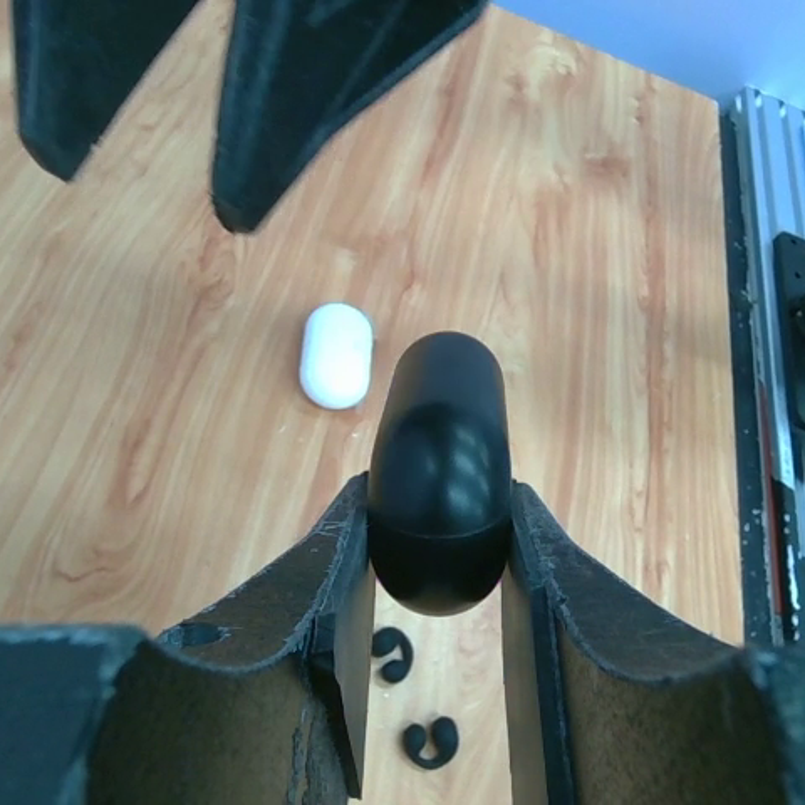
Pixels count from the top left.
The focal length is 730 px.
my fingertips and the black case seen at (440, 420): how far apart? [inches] 1.2 in
